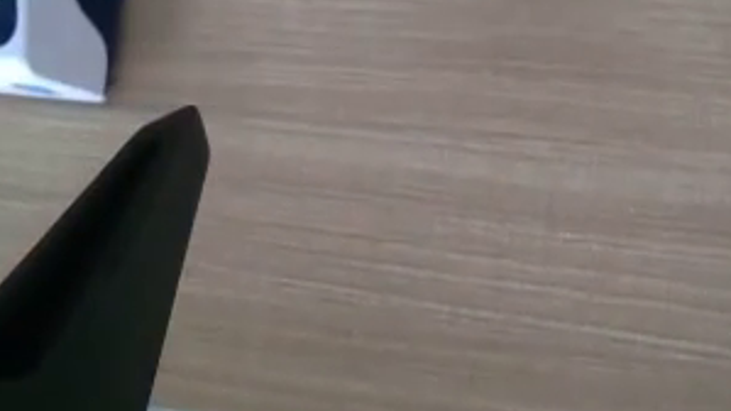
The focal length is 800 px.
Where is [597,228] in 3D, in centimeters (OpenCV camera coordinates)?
(9.1, 0.9, 30.7)

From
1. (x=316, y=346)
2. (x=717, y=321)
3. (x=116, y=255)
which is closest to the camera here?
(x=116, y=255)

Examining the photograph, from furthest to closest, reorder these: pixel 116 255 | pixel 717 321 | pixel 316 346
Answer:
pixel 316 346, pixel 717 321, pixel 116 255

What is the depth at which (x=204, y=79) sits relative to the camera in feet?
1.24

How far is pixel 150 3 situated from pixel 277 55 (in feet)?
0.24

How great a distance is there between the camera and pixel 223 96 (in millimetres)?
372

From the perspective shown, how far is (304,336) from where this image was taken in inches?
14.03

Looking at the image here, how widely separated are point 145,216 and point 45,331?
0.02m

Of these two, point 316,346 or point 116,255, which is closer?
point 116,255

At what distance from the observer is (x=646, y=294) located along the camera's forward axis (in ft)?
0.99

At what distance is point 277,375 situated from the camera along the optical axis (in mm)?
362

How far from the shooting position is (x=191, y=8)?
1.246ft

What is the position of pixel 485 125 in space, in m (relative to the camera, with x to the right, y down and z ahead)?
(0.050, -0.033, 0.325)

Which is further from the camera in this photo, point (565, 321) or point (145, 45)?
point (145, 45)

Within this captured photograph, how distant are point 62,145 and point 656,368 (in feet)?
0.97

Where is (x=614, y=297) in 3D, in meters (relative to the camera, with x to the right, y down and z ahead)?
(0.097, 0.036, 0.305)

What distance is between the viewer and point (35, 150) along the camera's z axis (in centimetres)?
41.5

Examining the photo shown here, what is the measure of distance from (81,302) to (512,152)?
0.25m

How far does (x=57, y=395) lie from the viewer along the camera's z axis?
3.23 inches

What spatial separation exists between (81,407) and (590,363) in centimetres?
25.5

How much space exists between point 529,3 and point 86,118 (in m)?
0.22

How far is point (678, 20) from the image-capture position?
29.5 cm
